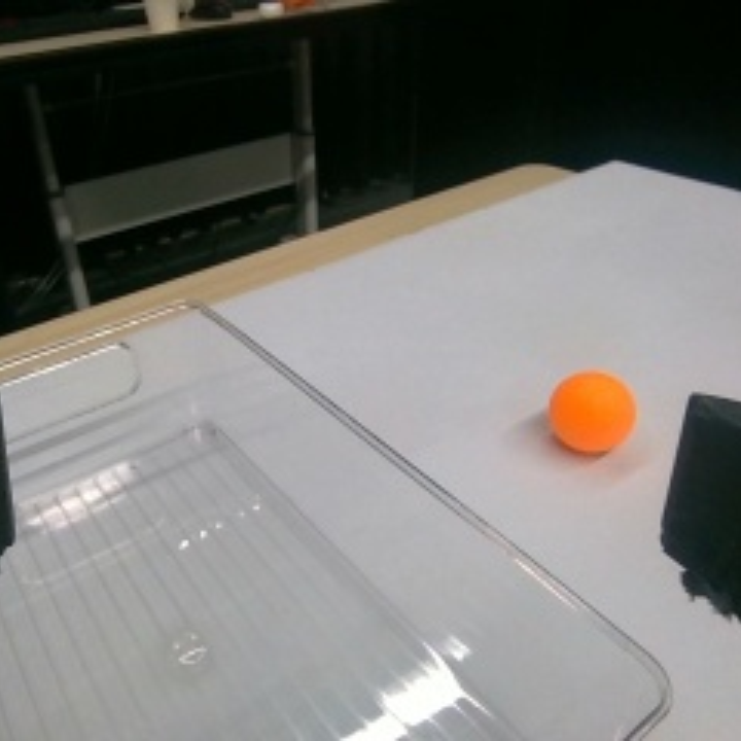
> If the centre marker had to be moved to sit on the orange ball, should the marker go left or right?
[1] left
[2] right
2
> Is a leftward sweep from the image centre the one that risks meeting the orange ball?
[1] no
[2] yes
1
> If the robot turned its wrist camera as little as possible so that the tray located at x=251, y=588 ended up dead centre, would it turn right or left?
[1] left
[2] right
1
> Poking the tray located at x=251, y=588 so it moves away from the image's vertical centre line: left or right side?
[1] right
[2] left
1
